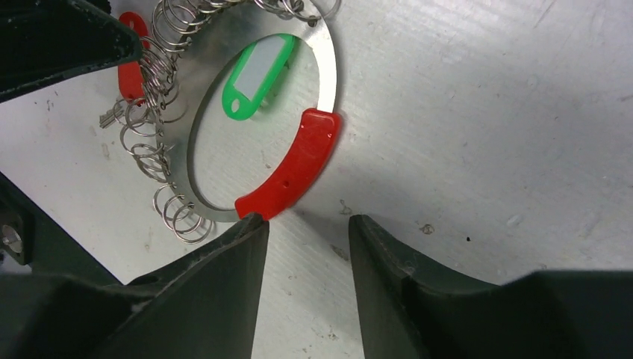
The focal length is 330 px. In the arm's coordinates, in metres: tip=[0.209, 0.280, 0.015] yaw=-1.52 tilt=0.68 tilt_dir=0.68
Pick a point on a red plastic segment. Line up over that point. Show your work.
Red plastic segment: at (291, 179)
Spot straight below the gripper: (317, 209)
Offset right in the picture ≈ -0.010 m
Offset up in the picture ≈ 0.016 m
Picture right, in the arm's axes = (cos(yaw), sin(yaw)) = (cos(-1.52), sin(-1.52)) = (0.051, -0.999)
Picture up, in the arm's axes = (-sin(yaw), cos(yaw)) = (0.999, 0.051)
Move = offset right × picture right + offset up × picture up = -0.010 × (0.051, -0.999) + 0.016 × (0.999, 0.051) = (0.015, 0.011) m
Goal = tip + move = (0.209, 0.280) + (0.015, 0.011) = (0.224, 0.291) m
Length of the move = √(0.015² + 0.011²) = 0.019 m
Already lined up (within 0.02 m)? 0.019 < 0.02, so yes
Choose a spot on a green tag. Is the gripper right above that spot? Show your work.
Green tag: at (264, 56)
Spot straight below the gripper: (317, 209)
Offset right in the picture ≈ -0.023 m
Offset up in the picture ≈ 0.070 m
Picture right, in the arm's axes = (cos(yaw), sin(yaw)) = (cos(-1.52), sin(-1.52)) = (0.051, -0.999)
Picture up, in the arm's axes = (-sin(yaw), cos(yaw)) = (0.999, 0.051)
Move = offset right × picture right + offset up × picture up = -0.023 × (0.051, -0.999) + 0.070 × (0.999, 0.051) = (0.069, 0.027) m
Goal = tip + move = (0.209, 0.280) + (0.069, 0.027) = (0.278, 0.307) m
Length of the move = √(0.069² + 0.027²) = 0.074 m
Lined up (within 0.02 m)? 0.074 ≥ 0.02, so no
